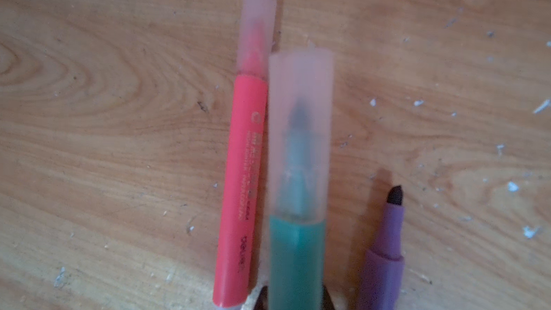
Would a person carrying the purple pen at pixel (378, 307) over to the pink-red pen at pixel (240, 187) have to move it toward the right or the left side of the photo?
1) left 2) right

1)

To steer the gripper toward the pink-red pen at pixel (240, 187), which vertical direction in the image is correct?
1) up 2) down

1)

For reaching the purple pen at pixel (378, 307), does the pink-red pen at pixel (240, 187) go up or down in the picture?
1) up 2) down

2)

